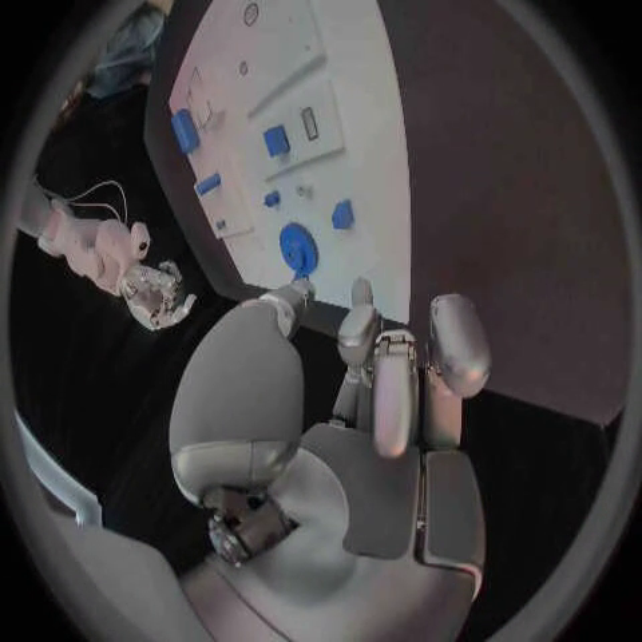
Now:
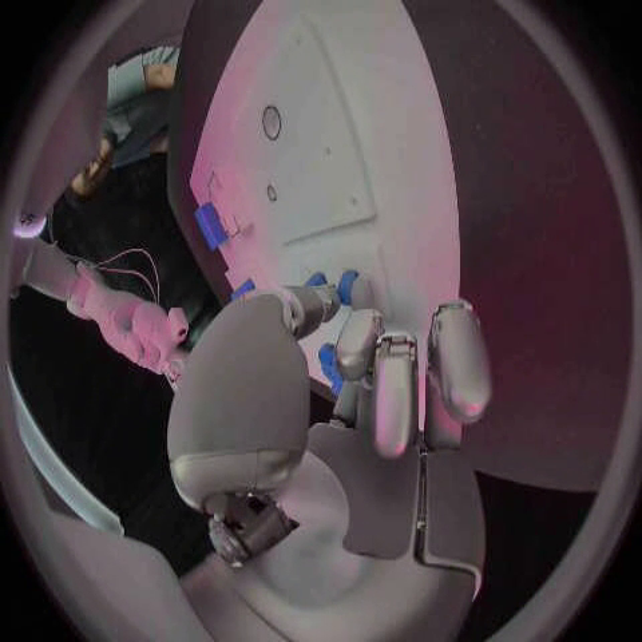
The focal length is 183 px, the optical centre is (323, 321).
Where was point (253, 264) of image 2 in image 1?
[220, 156]
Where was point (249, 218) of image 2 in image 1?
[221, 105]
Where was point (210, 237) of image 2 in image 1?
[182, 139]
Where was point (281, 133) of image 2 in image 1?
[258, 18]
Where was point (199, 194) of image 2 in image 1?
[176, 107]
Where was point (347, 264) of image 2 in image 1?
[303, 106]
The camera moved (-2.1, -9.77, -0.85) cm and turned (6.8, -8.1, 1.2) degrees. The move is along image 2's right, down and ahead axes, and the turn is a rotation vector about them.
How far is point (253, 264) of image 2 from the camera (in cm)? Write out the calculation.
In image 1: (220, 156)
Lens distortion: too large to triangulate
Depth ~ 24.7 cm
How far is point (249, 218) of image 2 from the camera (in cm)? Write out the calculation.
In image 1: (221, 105)
Lens distortion: too large to triangulate
Depth ~ 18.7 cm
